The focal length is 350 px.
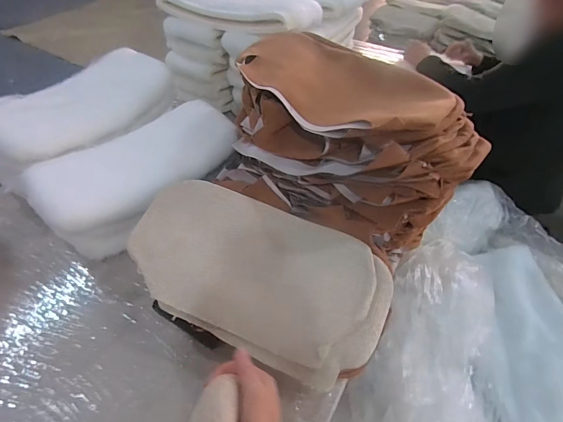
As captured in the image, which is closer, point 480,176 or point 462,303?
point 462,303

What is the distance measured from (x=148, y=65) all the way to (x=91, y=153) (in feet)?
1.17

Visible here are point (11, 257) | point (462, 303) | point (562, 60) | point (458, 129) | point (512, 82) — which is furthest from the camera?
point (512, 82)

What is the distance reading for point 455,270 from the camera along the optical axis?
0.79m

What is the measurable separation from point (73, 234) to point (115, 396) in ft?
1.12

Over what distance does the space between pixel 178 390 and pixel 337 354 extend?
0.29 m

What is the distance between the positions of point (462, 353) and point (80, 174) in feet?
2.88

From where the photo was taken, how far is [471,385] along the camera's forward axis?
73.5 cm

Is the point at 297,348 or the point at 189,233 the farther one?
the point at 189,233

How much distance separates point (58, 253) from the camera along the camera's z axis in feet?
2.62

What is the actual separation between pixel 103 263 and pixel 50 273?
0.379 ft

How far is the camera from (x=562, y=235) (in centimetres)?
144.8

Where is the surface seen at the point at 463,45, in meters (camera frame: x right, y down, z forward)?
(0.667, -0.607, 1.293)

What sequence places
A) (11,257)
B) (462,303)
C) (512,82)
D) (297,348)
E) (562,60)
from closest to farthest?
(297,348)
(462,303)
(11,257)
(562,60)
(512,82)

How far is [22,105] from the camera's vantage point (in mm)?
830

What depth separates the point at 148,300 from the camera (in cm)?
72.7

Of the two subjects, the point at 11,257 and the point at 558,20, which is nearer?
the point at 11,257

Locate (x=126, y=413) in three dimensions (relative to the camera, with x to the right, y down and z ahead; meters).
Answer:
(-0.257, 0.335, 0.583)

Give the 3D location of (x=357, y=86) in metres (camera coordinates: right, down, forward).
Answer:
(0.152, -0.250, 0.707)

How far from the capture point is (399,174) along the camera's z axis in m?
0.63

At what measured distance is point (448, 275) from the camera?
0.78m

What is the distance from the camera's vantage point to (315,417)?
60.0 centimetres

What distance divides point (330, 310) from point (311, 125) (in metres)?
0.34
